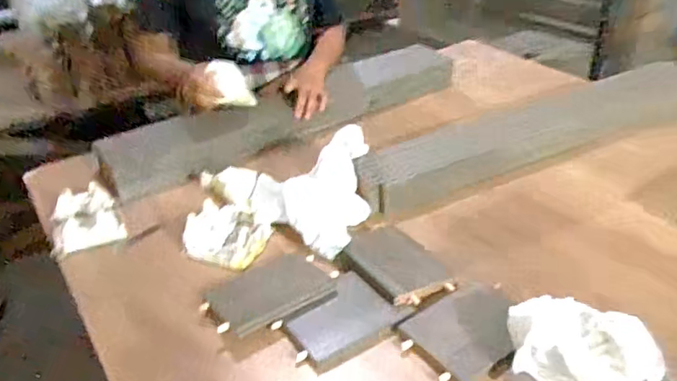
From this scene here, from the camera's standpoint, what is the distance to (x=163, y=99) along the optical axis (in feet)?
3.726

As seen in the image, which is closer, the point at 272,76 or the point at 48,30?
the point at 272,76

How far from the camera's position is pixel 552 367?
0.625 metres

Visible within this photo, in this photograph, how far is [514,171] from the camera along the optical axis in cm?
104.8

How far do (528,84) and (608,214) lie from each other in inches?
23.38

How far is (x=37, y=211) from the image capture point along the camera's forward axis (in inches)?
41.11

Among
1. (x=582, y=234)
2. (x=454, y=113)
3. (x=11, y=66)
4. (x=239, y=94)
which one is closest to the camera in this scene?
(x=582, y=234)

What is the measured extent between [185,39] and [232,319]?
847mm

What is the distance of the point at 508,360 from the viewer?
675 mm

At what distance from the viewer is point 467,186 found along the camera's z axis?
40.37 inches

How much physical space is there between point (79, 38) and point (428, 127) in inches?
59.12

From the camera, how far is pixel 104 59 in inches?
87.92

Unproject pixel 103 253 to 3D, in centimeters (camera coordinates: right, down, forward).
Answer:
(-38.8, 10.5, 93.8)

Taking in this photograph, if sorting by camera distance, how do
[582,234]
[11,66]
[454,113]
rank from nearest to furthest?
[582,234] < [454,113] < [11,66]

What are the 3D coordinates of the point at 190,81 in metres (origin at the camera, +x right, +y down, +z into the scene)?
(-0.300, -0.221, 1.156)

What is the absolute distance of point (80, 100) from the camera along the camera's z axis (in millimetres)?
2277

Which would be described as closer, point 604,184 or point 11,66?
point 604,184

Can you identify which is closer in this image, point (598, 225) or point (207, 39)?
point (598, 225)

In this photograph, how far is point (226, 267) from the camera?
85.2 centimetres

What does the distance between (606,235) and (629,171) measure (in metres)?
0.140

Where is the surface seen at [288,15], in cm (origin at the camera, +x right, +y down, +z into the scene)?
(-11.4, -39.5, 128.4)

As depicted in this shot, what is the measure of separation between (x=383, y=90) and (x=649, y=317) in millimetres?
773

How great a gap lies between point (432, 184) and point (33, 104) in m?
1.893
